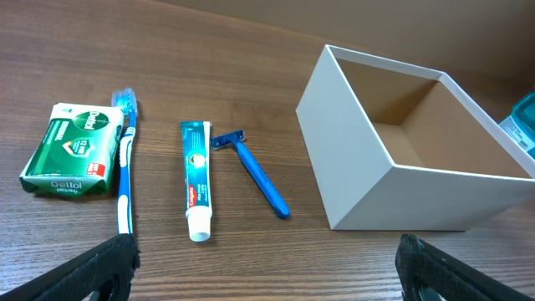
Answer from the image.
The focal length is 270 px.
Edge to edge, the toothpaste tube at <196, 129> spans 2.1 cm.
